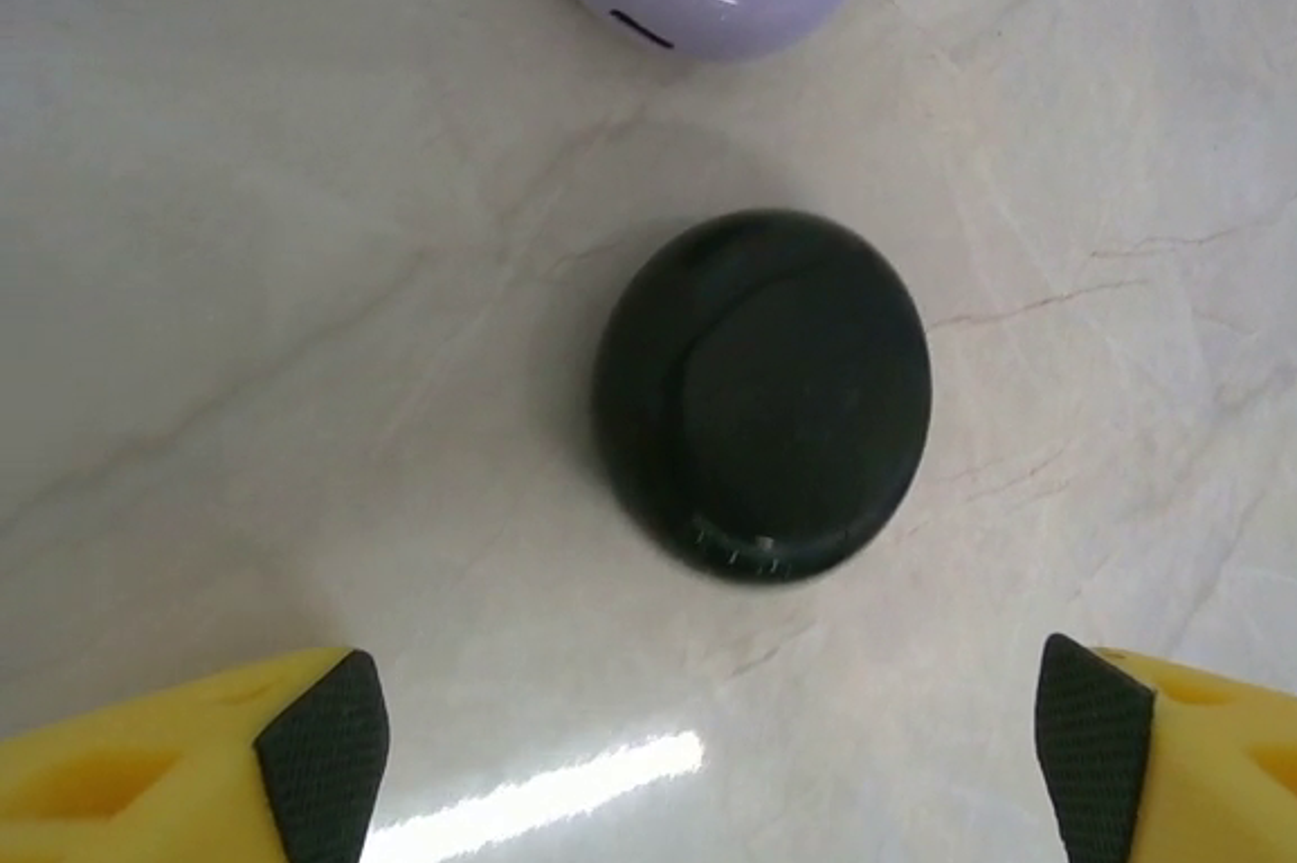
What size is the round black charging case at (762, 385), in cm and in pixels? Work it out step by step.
True size ~ 4.7 cm
Edges: (762, 210), (762, 580)
Size in pixels = 580 - 210 = 370 px
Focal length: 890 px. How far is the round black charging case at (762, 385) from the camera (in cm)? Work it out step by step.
Distance from the camera = focal length * true size / size in pixels = 890 * 4.7 / 370 = 11.3 cm
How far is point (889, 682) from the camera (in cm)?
15.0
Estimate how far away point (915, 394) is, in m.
0.121
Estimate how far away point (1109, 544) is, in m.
0.183
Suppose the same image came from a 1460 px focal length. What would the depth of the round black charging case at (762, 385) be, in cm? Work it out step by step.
Distance from the camera = focal length * true size / size in pixels = 1460 * 4.7 / 370 = 18.5 cm
